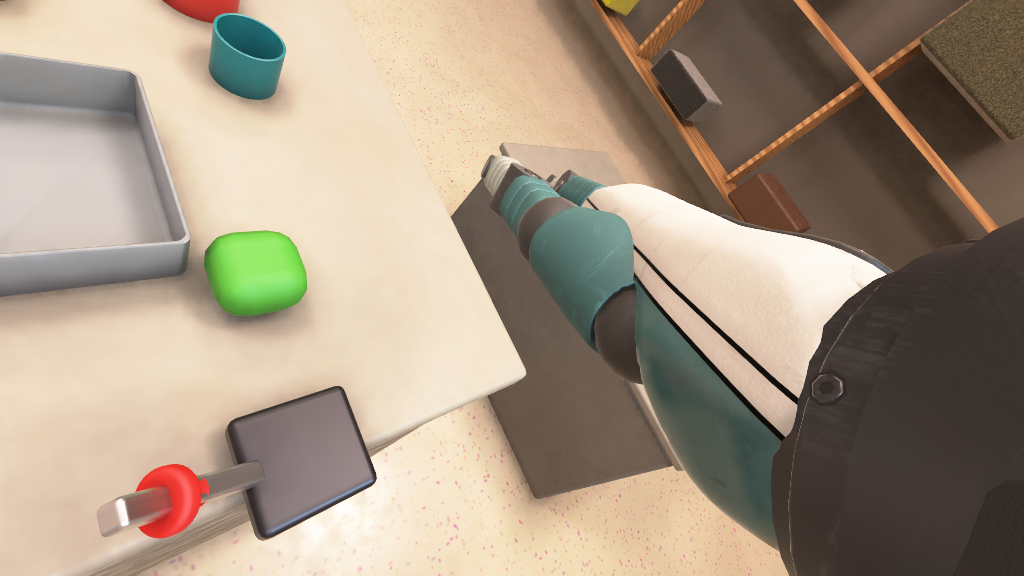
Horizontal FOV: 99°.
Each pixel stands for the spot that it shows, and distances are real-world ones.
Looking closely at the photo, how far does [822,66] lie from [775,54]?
0.294 m

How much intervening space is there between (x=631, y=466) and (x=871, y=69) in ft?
9.226

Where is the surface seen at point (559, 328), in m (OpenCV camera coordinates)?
(0.139, 0.118, 1.287)

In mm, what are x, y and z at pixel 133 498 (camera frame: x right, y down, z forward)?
(-214, 119, 249)

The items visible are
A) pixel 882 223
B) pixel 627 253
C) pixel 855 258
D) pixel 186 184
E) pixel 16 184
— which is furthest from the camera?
pixel 882 223

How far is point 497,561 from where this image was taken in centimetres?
132.7

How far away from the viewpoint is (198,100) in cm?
51.8

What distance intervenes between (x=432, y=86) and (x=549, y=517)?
2.110m

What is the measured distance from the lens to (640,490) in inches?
70.86

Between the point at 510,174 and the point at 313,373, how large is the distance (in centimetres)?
37.6

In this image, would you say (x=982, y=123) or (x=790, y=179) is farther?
(x=790, y=179)

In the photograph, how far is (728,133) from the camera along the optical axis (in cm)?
311.5

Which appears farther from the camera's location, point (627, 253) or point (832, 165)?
point (832, 165)

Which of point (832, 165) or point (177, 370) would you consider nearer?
point (177, 370)

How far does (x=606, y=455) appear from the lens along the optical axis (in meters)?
1.241

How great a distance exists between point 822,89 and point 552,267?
11.290 feet

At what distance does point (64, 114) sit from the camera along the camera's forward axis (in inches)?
16.66

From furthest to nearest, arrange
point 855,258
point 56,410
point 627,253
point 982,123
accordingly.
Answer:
1. point 982,123
2. point 56,410
3. point 627,253
4. point 855,258

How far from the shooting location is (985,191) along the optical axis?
2.304m

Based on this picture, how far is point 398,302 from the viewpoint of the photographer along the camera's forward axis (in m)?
0.542

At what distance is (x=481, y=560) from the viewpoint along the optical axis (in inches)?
51.26

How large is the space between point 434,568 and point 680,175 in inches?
142.28

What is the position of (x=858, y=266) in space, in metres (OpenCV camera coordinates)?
(0.051, -0.003, 0.065)
